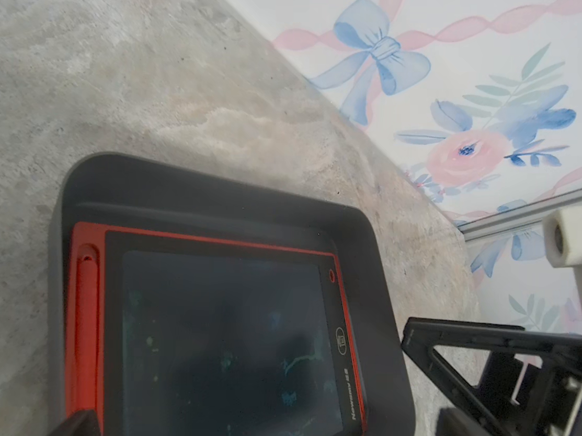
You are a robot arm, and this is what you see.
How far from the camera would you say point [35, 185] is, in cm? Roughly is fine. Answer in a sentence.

The depth is 16 centimetres.

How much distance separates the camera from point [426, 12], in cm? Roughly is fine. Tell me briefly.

Roughly 39 centimetres from the viewpoint.

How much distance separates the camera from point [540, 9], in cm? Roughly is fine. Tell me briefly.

Around 39 centimetres.

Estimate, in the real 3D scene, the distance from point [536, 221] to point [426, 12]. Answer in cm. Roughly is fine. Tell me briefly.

50 centimetres

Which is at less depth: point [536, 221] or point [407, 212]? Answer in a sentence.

Point [407, 212] is closer to the camera.

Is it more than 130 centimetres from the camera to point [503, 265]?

No

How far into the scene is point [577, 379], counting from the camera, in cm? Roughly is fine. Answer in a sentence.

Its depth is about 17 centimetres.

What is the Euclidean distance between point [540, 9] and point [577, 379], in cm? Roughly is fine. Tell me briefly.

roughly 38 centimetres

